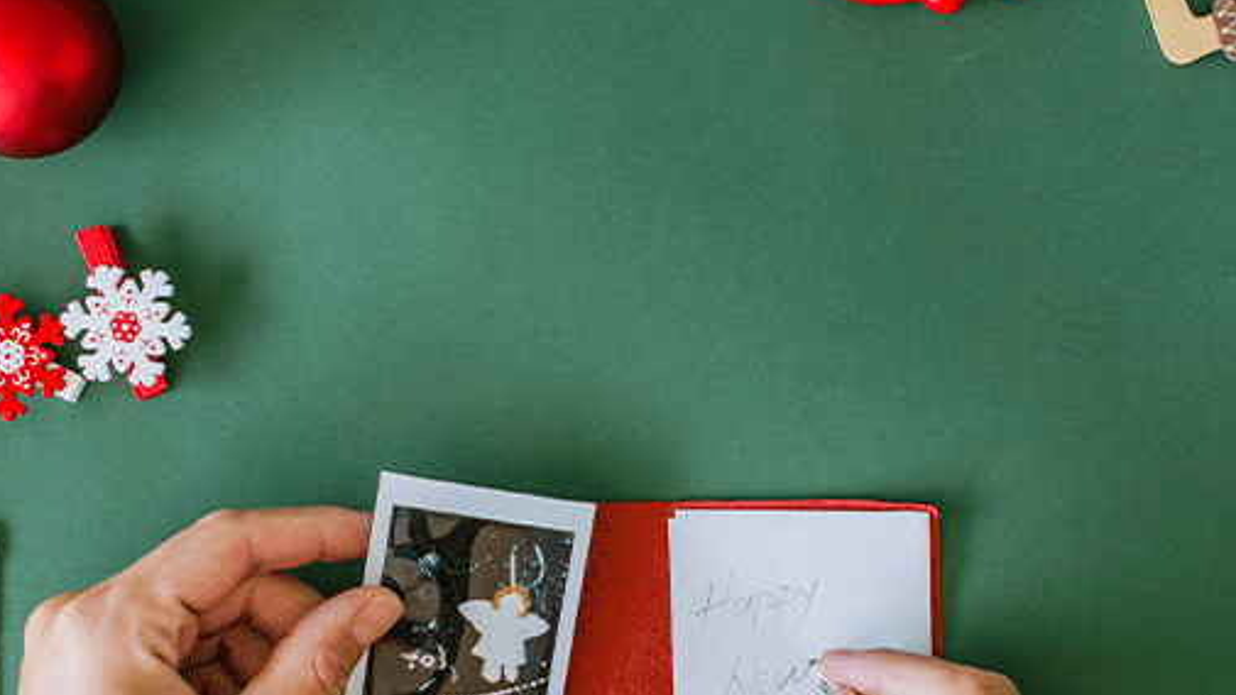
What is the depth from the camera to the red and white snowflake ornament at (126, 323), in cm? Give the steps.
Edge pixels: (103, 226), (103, 381)
Physical size across the line of sight ≈ 4.0 cm
Size in pixels = 381 − 226 = 155 px
Focal length ≈ 2370 px
Distance from the camera = focal length × physical size / size in pixels = 2370 × 4.0 / 155 = 61.2 cm
